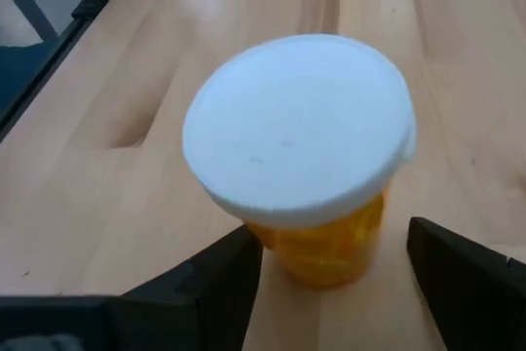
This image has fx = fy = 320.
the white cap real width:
1.6 in
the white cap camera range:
2.2 in
